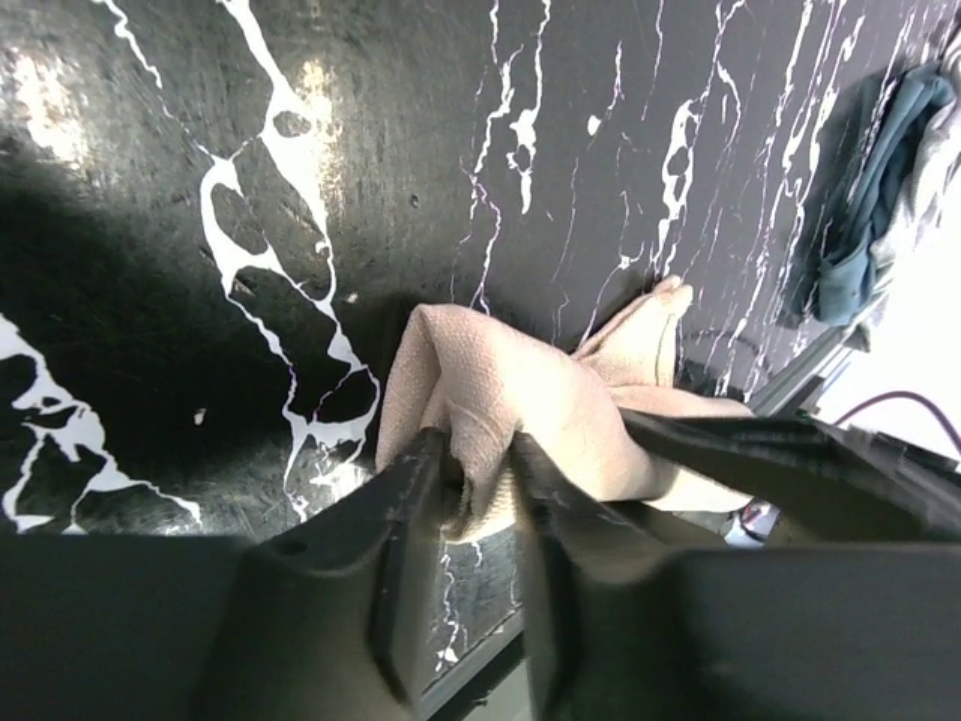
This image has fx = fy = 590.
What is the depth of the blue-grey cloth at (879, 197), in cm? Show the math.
Real size ≈ 22.4 cm
Edges: (827, 321), (937, 61)
Size in the image = √((937 - 827)² + (321 - 61)²) = 282 px
Depth = focal length · real size / size in the image = 590 · 22.4 / 282 = 46.9 cm
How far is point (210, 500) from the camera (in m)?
0.121
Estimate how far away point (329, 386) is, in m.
0.133
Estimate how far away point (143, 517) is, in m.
0.111
